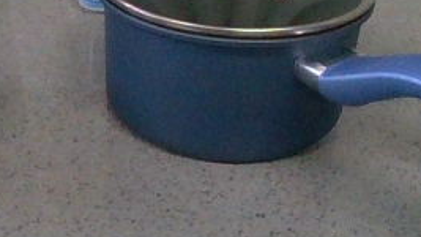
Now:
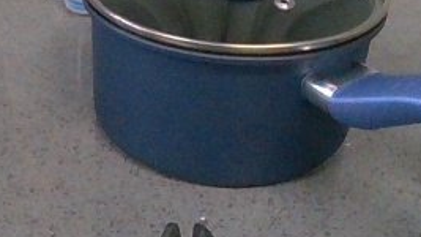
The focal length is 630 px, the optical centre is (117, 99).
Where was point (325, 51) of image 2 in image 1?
[316, 35]
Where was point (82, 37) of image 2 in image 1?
[94, 31]
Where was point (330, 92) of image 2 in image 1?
[319, 72]
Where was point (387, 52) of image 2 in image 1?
[379, 47]
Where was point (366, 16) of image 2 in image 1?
[355, 5]
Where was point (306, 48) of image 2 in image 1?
[299, 32]
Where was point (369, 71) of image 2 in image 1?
[357, 55]
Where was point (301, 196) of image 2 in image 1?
[296, 171]
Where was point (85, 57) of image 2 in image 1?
[98, 50]
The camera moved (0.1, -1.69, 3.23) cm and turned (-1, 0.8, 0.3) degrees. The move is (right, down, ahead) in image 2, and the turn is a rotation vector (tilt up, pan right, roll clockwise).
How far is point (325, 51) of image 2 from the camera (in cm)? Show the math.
Match in image 1: (316, 35)
Lens distortion: small
Without the rotation = (316, 35) rotated by (1, -0.8, -0.3) degrees = (306, 23)
Disparity in y = 23 − 51 = -28 px
Pixels from centre = 23 − 99 = -76 px
Depth = (focal length × move down − pixels from centre × move ahead) / disparity = (630 × (-1.69) − (-76) × 3.23) / (-28) = (-1064.7 − (-245.48)) / (-28) = -819.22 / (-28) = 29.3 cm
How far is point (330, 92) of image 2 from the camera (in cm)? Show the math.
Match in image 1: (319, 72)
Lens distortion: small
Without the rotation = (319, 72) rotated by (1, -0.8, -0.3) degrees = (309, 60)
Disparity in y = 60 − 92 = -32 px
Pixels from centre = 60 − 99 = -39 px
Depth = (focal length × move down − pixels from centre × move ahead) / disparity = (630 × (-1.69) − (-39) × 3.23) / (-32) = (-1064.7 − (-125.97)) / (-32) = -938.73 / (-32) = 29.3 cm
